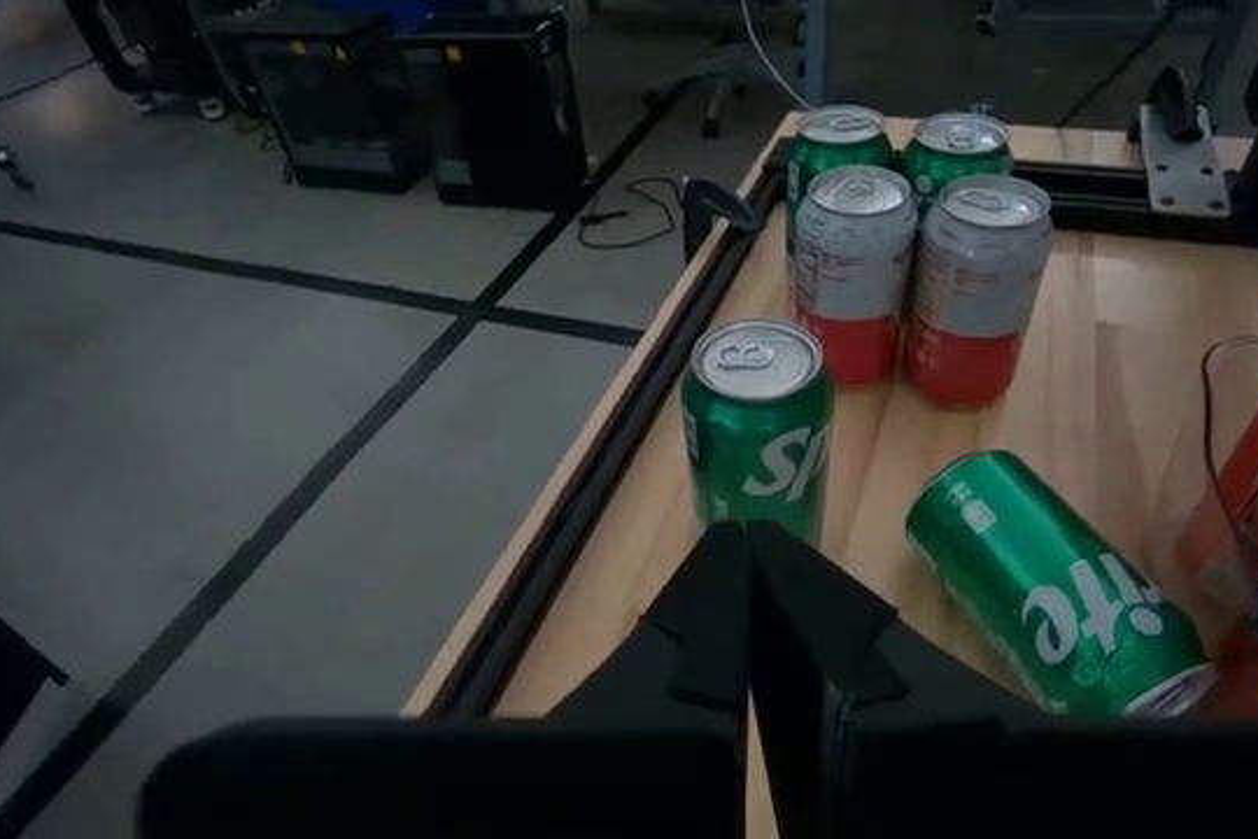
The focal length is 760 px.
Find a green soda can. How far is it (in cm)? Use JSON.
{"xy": [963, 140], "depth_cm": 43.5}
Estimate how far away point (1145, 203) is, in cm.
56.5
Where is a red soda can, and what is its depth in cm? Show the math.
Location: (858, 213)
Endpoints: (796, 265), (904, 282)
Size in the image = sqrt((904 - 796)**2 + (282 - 265)**2) = 109 px
Actual size ~ 6.0 cm
Depth = focal length * actual size / size in the image = 760 * 6.0 / 109 = 41.8 cm
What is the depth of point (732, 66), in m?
3.096
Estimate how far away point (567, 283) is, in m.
2.166
